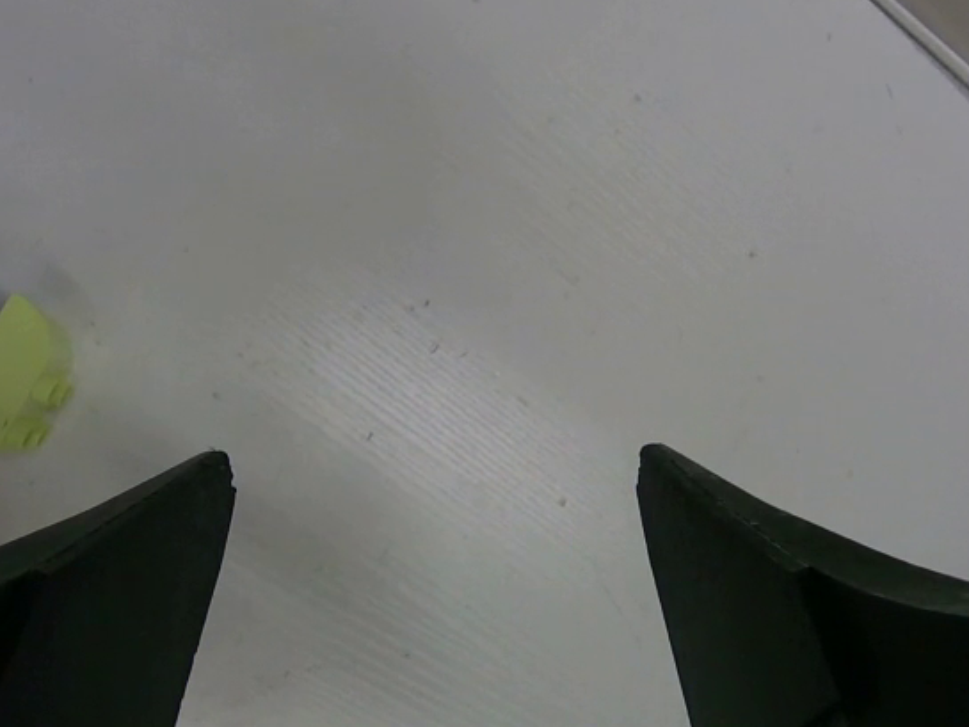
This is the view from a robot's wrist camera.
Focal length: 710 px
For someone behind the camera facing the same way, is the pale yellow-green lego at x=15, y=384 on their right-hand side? No
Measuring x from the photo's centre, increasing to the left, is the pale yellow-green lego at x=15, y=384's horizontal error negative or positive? Positive
